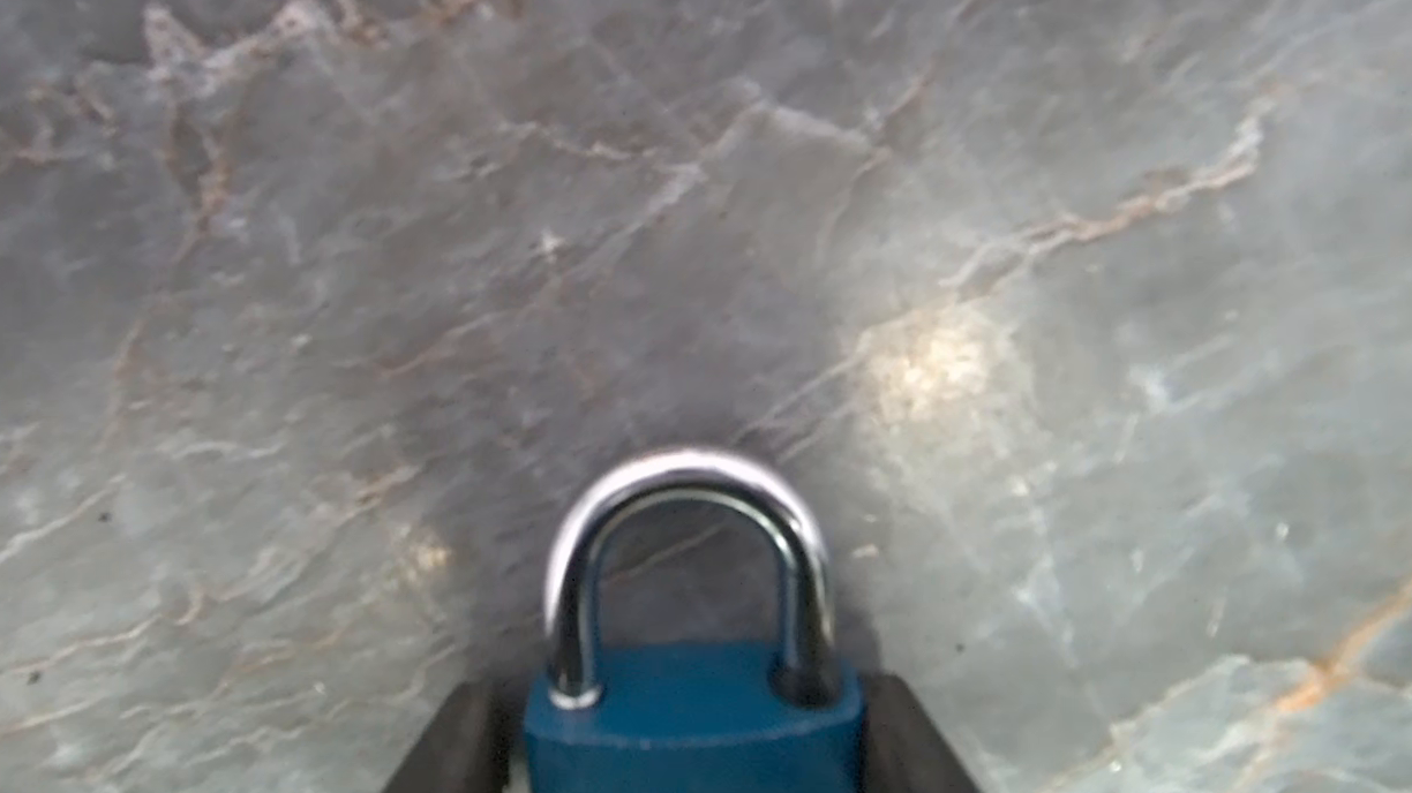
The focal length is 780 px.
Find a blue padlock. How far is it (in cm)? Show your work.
Pixel: (691, 747)
Opposite edges: (525, 719), (861, 719)
Apparent span = 861 − 525 = 336 px
Actual span ≈ 3.7 cm
Distance from the camera = focal length × actual span ÷ apparent span = 780 × 3.7 ÷ 336 = 8.6 cm
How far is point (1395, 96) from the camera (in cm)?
8.1
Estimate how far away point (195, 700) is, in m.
0.096
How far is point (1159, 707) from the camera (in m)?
0.099
